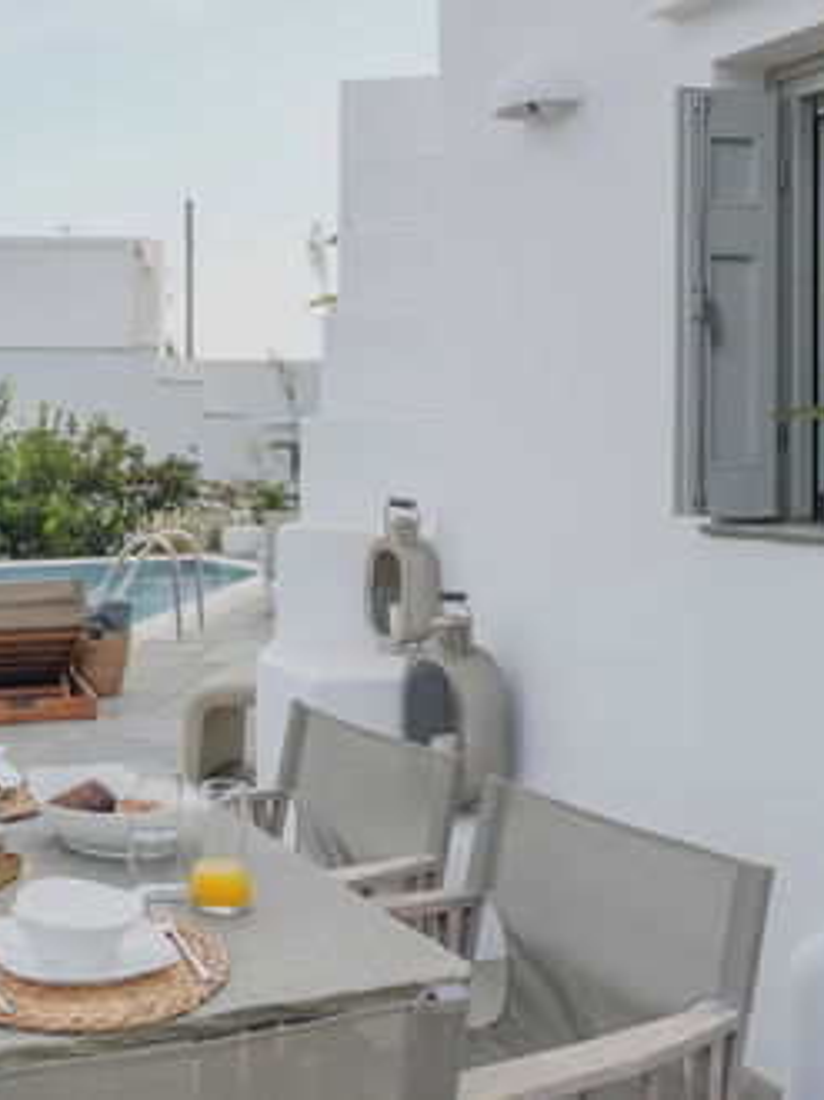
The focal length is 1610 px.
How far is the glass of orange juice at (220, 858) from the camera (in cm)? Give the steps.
Opposite edges: (230, 786), (231, 916)
Real span ≈ 22.3 cm
Span in pixels = √((231 - 230)² + (916 - 786)²) = 130 px
Depth = focal length × real span / span in pixels = 1610 × 22.3 / 130 = 276.2 cm
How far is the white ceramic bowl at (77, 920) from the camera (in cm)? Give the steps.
Opposite edges: (10, 916), (142, 916)
Real span ≈ 17.5 cm
Span in pixels = 142 - 10 = 132 px
Depth = focal length × real span / span in pixels = 1610 × 17.5 / 132 = 213.4 cm
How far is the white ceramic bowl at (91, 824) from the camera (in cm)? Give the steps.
Opposite edges: (33, 796), (181, 796)
Real span ≈ 25.4 cm
Span in pixels = 181 - 33 = 148 px
Depth = focal length × real span / span in pixels = 1610 × 25.4 / 148 = 276.3 cm
